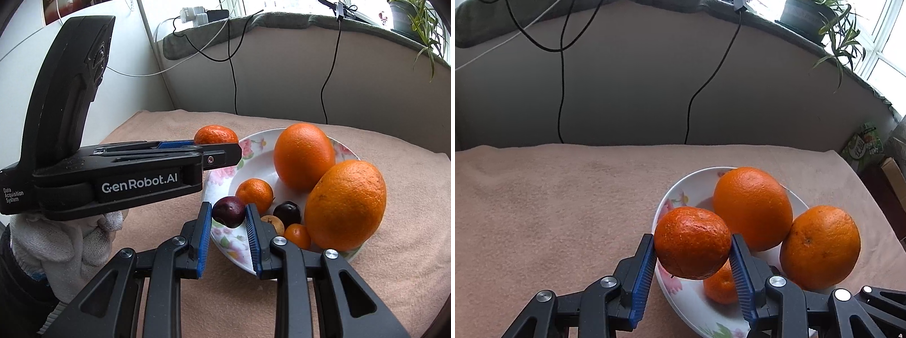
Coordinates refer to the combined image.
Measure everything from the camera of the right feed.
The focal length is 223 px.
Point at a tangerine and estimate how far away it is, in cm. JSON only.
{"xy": [692, 242], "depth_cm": 9.8}
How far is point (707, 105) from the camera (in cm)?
40.6
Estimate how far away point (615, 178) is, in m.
0.218
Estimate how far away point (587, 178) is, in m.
0.205
